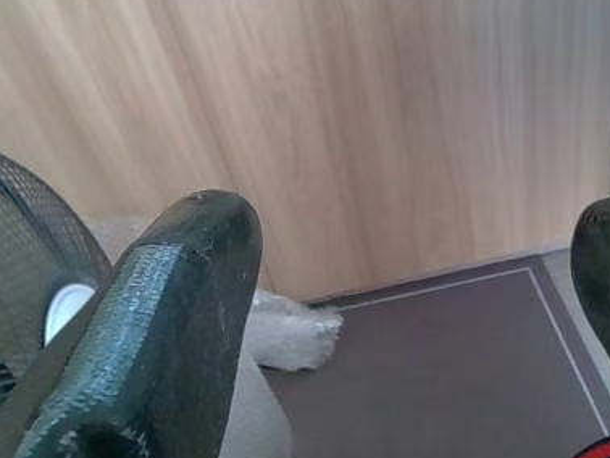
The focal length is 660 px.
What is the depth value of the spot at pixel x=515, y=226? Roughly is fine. 84 cm
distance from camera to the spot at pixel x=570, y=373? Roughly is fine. 77 cm
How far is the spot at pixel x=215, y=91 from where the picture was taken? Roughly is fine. 66 cm
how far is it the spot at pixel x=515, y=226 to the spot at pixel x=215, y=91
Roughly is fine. 43 cm
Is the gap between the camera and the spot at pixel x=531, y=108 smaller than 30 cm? no
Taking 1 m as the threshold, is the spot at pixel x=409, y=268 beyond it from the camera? no
